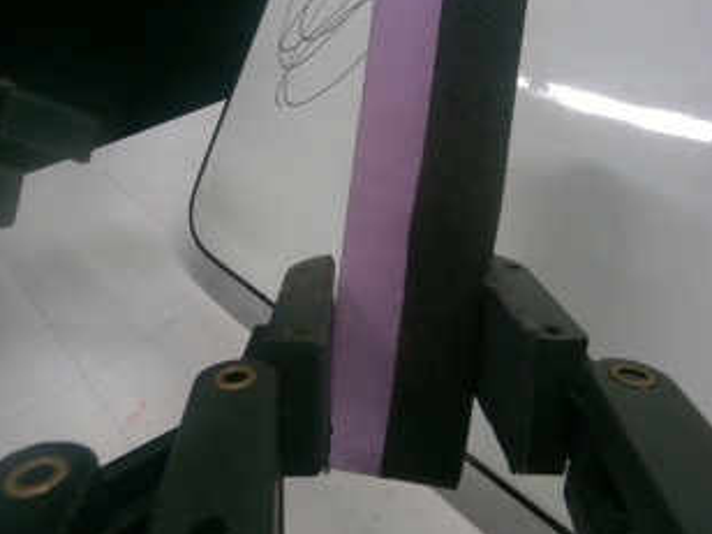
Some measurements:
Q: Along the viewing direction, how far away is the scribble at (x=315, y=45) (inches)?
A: Roughly 9.9 inches.
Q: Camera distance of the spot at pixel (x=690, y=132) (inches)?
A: Roughly 5.9 inches from the viewpoint.
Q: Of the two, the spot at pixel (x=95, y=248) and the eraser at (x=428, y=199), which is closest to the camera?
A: That's the eraser at (x=428, y=199).
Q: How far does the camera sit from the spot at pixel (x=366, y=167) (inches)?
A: About 3.6 inches.
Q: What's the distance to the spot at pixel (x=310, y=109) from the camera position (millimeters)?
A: I'd estimate 247 millimeters.
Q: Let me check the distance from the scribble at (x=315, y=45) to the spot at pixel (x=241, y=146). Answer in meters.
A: That's roughly 0.067 meters.
